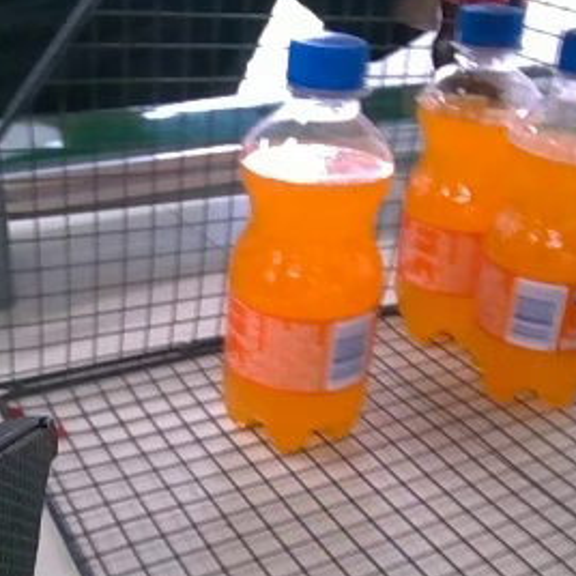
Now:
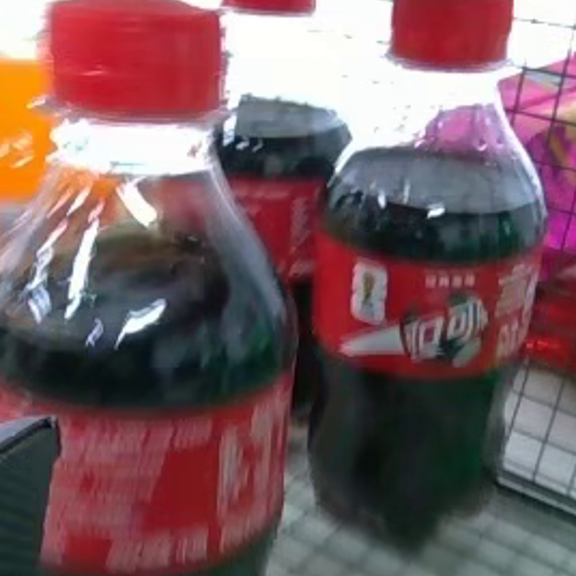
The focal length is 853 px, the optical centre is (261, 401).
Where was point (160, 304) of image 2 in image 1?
out of view
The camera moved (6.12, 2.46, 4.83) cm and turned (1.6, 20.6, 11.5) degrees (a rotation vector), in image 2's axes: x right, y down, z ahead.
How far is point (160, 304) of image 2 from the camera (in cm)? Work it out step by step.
Same point in image 1: out of view, so can't triangulate
Estimated depth ≈ 16.1 cm
